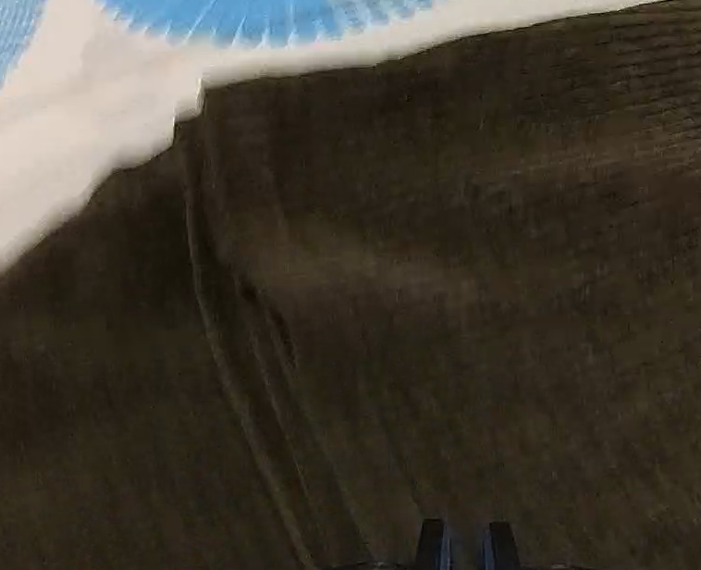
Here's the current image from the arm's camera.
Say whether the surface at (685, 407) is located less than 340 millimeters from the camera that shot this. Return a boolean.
True
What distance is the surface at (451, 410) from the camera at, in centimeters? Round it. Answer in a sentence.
Along the camera's viewing axis, the surface at (451, 410) is 22 centimeters out.
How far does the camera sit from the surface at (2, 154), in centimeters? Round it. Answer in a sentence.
From the lens, the surface at (2, 154) is about 30 centimeters away.
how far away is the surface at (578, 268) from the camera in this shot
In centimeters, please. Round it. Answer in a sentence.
In this image, the depth of the surface at (578, 268) is roughly 24 centimeters.
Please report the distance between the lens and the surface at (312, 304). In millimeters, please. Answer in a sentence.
Relative to the camera, the surface at (312, 304) sits at a depth of 231 millimeters.
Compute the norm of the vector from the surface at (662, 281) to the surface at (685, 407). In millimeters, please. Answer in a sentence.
A string stretched from the surface at (662, 281) to the surface at (685, 407) would measure 51 millimeters.
